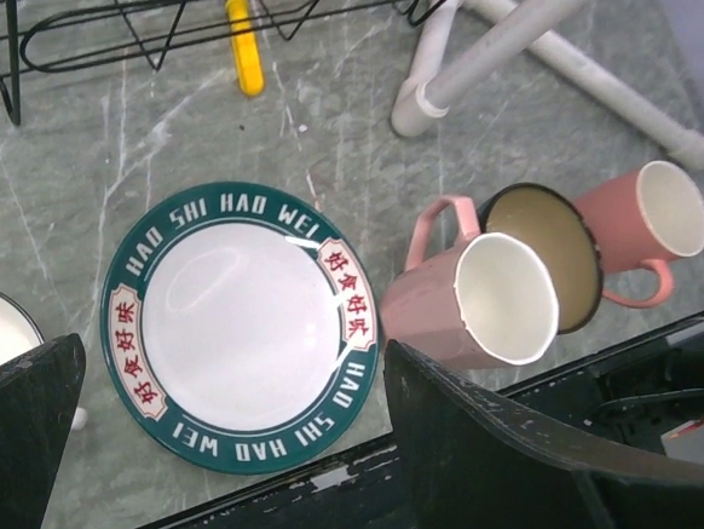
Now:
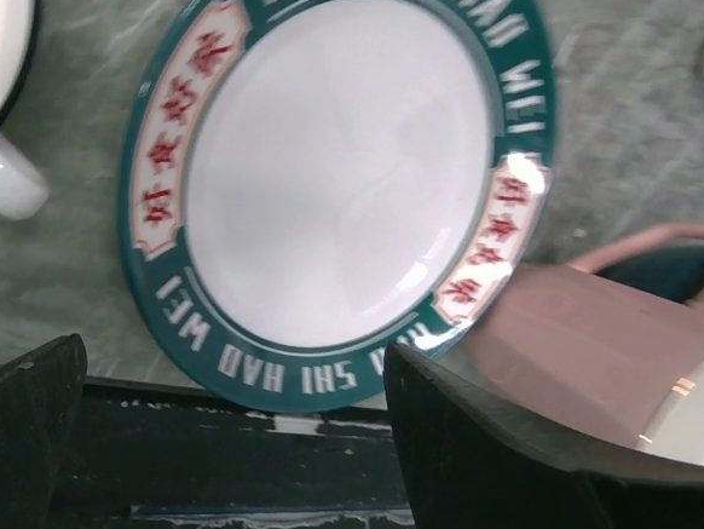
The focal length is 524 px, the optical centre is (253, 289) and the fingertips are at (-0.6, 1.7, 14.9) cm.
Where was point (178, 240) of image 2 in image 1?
[168, 403]
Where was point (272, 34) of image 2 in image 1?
[150, 285]
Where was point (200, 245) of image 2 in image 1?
[180, 399]
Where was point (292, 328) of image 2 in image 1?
[270, 414]
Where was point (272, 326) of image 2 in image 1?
[257, 419]
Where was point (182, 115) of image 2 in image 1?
[130, 345]
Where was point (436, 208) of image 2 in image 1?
[304, 299]
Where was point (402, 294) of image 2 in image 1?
[325, 354]
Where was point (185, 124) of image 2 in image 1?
[135, 348]
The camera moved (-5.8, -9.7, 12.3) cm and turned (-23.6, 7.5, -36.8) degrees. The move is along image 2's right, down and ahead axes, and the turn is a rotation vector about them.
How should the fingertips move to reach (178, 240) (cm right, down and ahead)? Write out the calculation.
Same point in image 1: (168, 403)
Lens distortion: small
Corrected for the turn = (168, 403) rotated by (23.6, -7.5, 36.8) degrees = (112, 98)
Shift in y = 98 - 240 = -142 px
Pixels from centre = 98 - 289 = -191 px
Depth = (focal length * move down - pixels from centre * move ahead) / shift = (524 * (-9.7) - (-191) * 12.3) / (-142) = (-5082.8 - (-2349.3)) / (-142) = -2733.5 / (-142) = 19.2 cm
Right of the camera = (x - centre x) * depth / focal length = (178 - 253) * 19.2 / 524 = -2.7 cm
Down from the camera = (y - centre y) * depth / focal length = (240 - 289) * 19.2 / 524 = -1.8 cm
From the fingertips = (right, down, depth) - fingertips = (-2.7, -1.8, 19.2) - (-0.6, 1.7, 14.9) = (-2.1, -3.5, 4.3) cm
Between the fingers? no
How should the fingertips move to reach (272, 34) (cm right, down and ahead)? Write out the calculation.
Same point in image 1: (150, 285)
Lens distortion: small
Corrected for the turn = (150, 285) rotated by (23.6, -7.5, 36.8) degrees = (165, -32)
Shift in x = 165 - 272 = -107 px
Pixels from centre = 165 - 253 = -88 px
Depth = (focal length * move right - pixels from centre * move ahead) / shift = (524 * (-5.8) - (-88) * 12.3) / (-107) = (-3039.2 - (-1082.4)) / (-107) = -1956.8 / (-107) = 18.3 cm
Right of the camera = (x - centre x) * depth / focal length = (272 - 253) * 18.3 / 524 = 0.7 cm
Down from the camera = (y - centre y) * depth / focal length = (34 - 289) * 18.3 / 524 = -8.9 cm
From the fingertips = (right, down, depth) - fingertips = (0.7, -8.9, 18.3) - (-0.6, 1.7, 14.9) = (1.3, -10.6, 3.4) cm
Between the fingers? no
